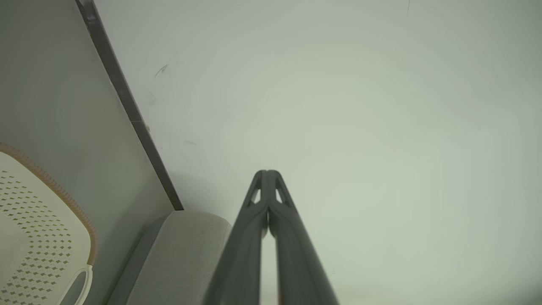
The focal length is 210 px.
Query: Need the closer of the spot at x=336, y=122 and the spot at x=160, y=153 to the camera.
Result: the spot at x=336, y=122
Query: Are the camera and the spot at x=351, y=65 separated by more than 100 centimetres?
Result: nope
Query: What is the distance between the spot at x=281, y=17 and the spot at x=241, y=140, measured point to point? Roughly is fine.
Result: 35 centimetres
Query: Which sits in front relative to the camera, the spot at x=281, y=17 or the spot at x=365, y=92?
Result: the spot at x=281, y=17
